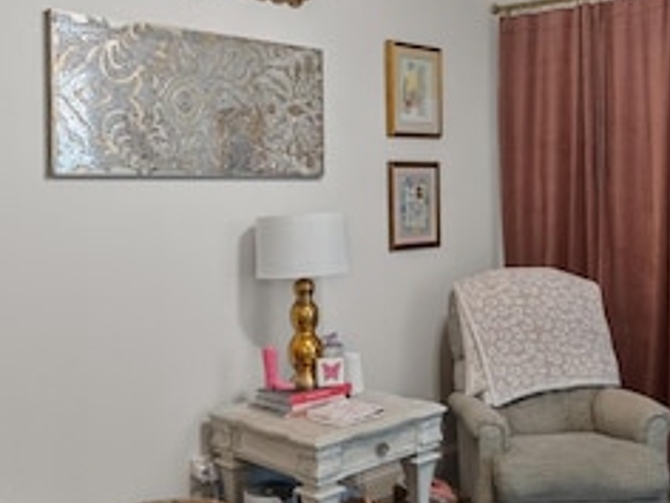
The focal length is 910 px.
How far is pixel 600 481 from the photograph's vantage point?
10.6ft

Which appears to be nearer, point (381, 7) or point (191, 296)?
point (191, 296)

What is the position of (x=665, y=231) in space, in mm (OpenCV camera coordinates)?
(1475, -87, 3954)

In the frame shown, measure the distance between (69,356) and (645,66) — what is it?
2700 millimetres

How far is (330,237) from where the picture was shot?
3.37 metres

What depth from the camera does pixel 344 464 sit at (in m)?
3.09

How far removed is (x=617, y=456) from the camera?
329cm

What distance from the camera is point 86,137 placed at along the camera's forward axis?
3.11m

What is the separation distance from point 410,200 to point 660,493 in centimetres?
168

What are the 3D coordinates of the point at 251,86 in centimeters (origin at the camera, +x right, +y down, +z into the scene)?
(-31, -63, 355)

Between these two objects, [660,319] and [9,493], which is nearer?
[9,493]

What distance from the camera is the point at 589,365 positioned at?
3.82 metres

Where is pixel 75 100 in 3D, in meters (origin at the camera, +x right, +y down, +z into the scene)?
(-0.84, -0.49, 3.08)

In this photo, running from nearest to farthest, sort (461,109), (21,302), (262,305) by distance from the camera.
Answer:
(21,302), (262,305), (461,109)

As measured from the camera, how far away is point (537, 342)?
3826 millimetres

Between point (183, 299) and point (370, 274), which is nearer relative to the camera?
point (183, 299)

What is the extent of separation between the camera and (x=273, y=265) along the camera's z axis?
3.36 m

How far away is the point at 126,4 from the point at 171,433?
5.00 feet

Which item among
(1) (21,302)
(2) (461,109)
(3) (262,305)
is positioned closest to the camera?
(1) (21,302)

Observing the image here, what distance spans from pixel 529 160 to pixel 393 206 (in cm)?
81

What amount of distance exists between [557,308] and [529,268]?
0.36m

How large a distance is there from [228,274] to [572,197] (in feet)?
5.73

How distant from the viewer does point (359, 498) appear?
350 centimetres
